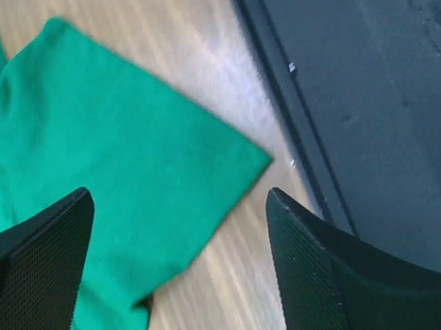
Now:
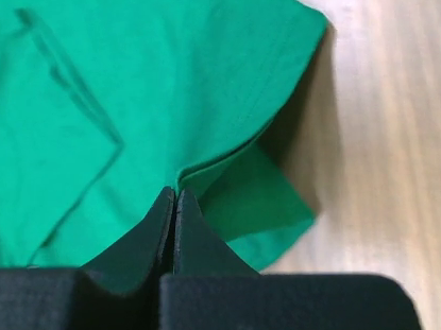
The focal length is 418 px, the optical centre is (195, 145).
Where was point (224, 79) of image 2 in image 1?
hidden
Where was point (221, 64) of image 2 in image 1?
hidden
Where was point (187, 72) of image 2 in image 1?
hidden
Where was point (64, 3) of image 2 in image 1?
out of view
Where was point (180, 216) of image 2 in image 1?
on the gripper
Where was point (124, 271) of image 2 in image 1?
on the gripper
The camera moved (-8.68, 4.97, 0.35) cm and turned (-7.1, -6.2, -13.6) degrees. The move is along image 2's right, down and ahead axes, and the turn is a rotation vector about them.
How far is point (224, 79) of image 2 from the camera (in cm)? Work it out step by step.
In image 1: hidden, so can't triangulate
Depth by eye ≈ 24.9 cm
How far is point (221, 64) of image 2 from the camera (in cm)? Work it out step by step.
In image 1: hidden, so can't triangulate
Depth by eye ≈ 25.2 cm
